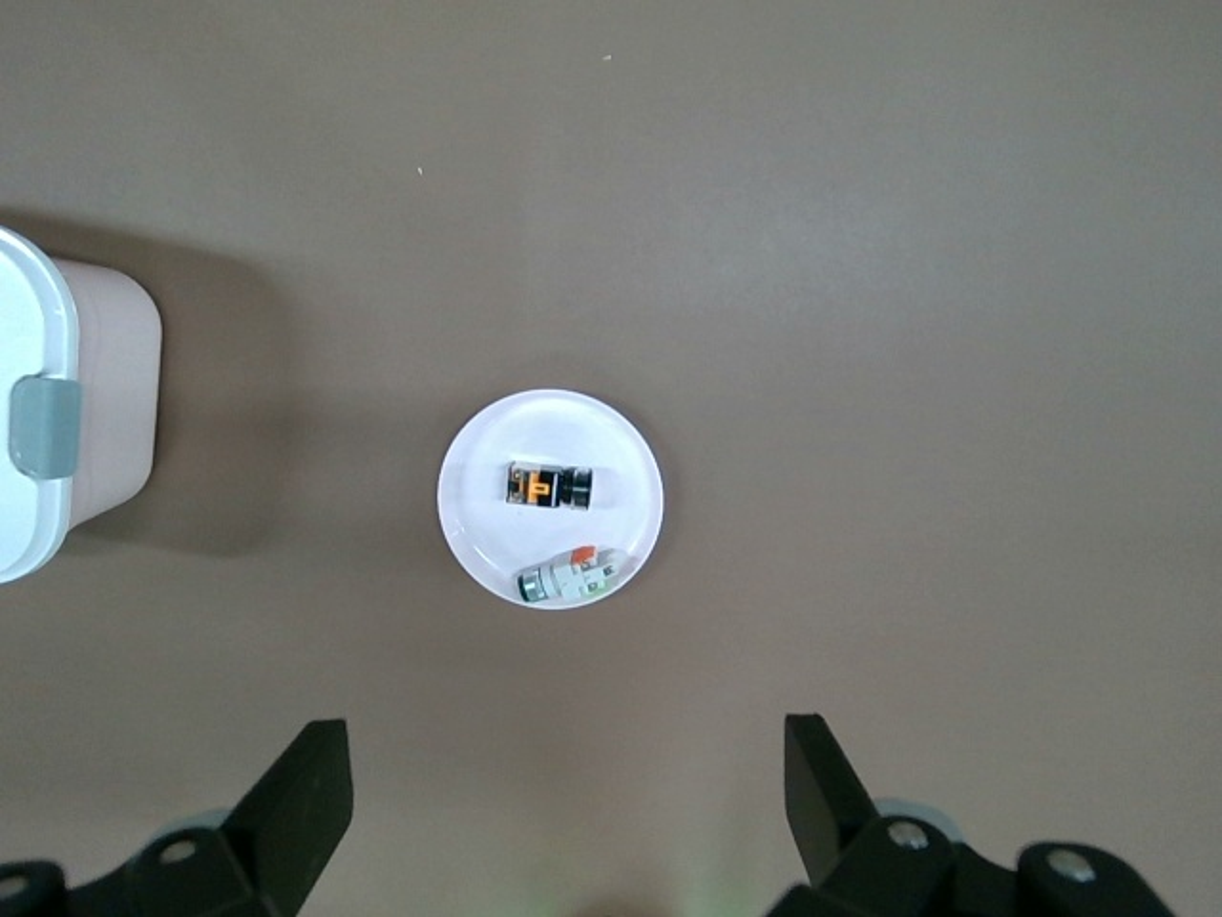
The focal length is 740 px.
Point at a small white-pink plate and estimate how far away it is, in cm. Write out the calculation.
Pixel: (474, 545)
Edge pixels: (438, 500), (663, 500)
Size in the image = 663 - 438 = 225 px
Real size ≈ 18.5 cm
Depth = focal length × real size / size in the image = 740 × 18.5 / 225 = 60.8 cm
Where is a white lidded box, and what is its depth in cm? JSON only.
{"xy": [60, 430], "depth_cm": 46.7}
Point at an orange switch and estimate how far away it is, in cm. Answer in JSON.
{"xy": [548, 486], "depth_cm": 59.1}
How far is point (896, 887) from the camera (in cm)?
9.4
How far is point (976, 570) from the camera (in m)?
0.621
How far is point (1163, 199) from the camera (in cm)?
56.2
